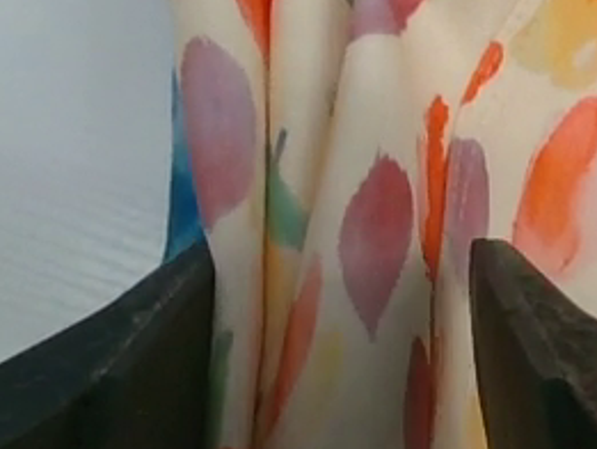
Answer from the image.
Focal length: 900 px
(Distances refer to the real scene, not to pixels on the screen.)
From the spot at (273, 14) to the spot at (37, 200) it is 9.6 centimetres.
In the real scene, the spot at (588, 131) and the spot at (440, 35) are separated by 4.4 centimetres, point to point.
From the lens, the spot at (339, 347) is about 12.8 centimetres away.
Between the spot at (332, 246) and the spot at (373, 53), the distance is 3.1 centimetres.
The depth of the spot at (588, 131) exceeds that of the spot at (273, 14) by 2.4 centimetres.
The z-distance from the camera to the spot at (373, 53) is 13.7 centimetres.
